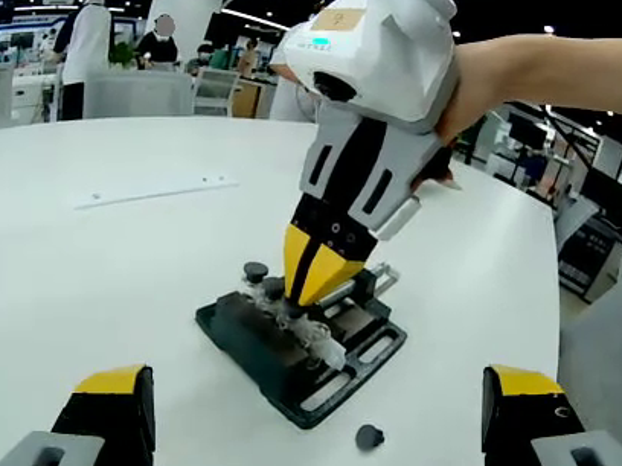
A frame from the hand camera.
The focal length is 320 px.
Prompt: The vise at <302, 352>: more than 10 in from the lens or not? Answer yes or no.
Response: No.

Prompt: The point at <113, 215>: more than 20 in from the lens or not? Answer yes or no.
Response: No.

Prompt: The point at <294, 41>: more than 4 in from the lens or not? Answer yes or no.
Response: Yes.

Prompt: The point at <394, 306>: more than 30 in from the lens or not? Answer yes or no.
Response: No.

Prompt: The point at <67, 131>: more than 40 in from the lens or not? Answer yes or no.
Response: No.

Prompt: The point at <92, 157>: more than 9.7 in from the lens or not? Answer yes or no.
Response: Yes.

